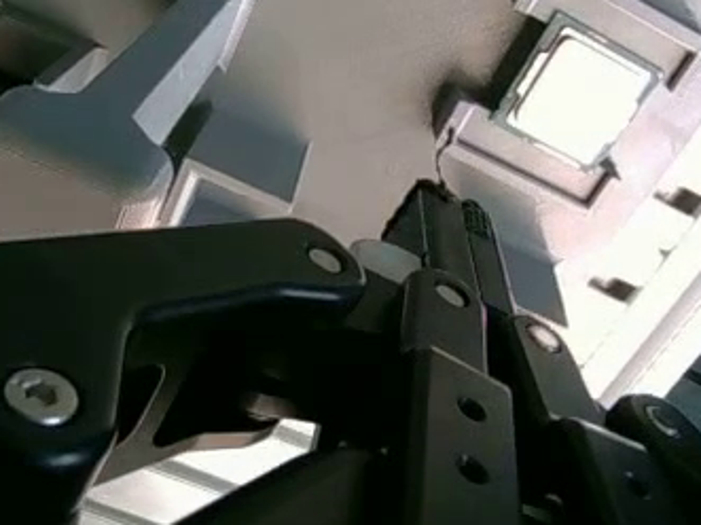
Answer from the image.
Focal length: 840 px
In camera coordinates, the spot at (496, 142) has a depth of 259 mm.
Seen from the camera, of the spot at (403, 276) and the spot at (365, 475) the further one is the spot at (403, 276).
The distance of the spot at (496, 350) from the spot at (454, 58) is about 152 mm.
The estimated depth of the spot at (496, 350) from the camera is 125 mm.
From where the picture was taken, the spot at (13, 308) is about 82 mm away.
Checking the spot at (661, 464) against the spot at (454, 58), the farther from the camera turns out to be the spot at (454, 58).
